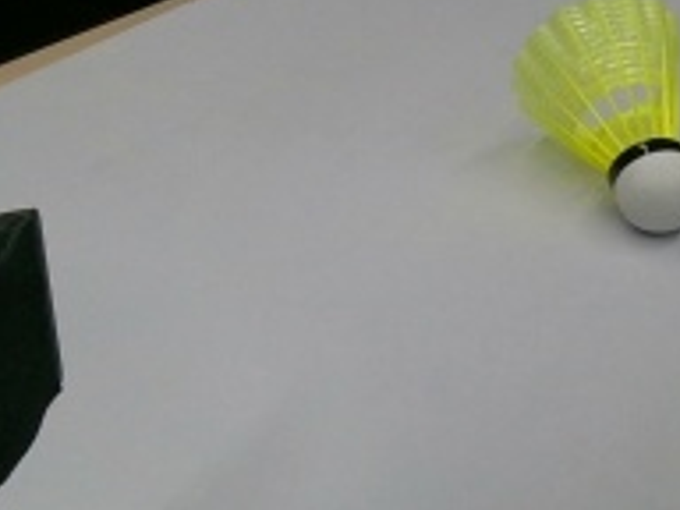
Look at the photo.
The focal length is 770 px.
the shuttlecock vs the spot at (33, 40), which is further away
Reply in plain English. Checking the shuttlecock against the spot at (33, 40), the farther from the camera turns out to be the spot at (33, 40).
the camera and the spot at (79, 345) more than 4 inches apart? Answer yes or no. Yes.
